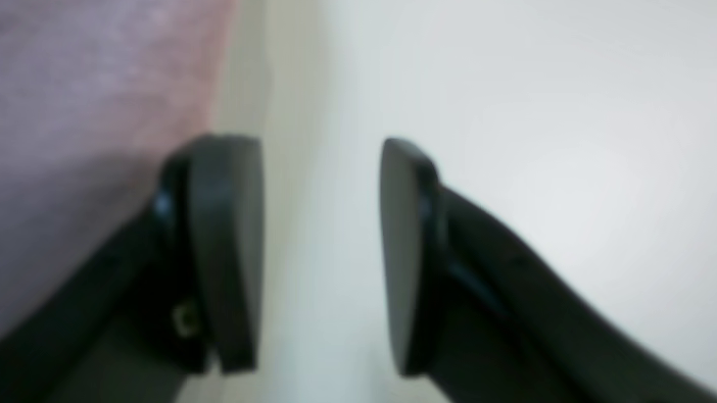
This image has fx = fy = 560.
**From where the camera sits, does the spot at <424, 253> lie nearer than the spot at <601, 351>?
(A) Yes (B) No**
(B) No

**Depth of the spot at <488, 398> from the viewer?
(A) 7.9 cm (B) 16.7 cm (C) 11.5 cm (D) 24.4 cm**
(A) 7.9 cm

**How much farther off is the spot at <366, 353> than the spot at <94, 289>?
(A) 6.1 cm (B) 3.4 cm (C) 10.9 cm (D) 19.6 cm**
(C) 10.9 cm

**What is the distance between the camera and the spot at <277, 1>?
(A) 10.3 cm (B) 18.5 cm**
(B) 18.5 cm

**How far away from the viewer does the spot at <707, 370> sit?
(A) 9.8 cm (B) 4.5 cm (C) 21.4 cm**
(C) 21.4 cm

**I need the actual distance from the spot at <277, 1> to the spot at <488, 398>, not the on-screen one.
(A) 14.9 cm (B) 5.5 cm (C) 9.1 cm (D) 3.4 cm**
(A) 14.9 cm

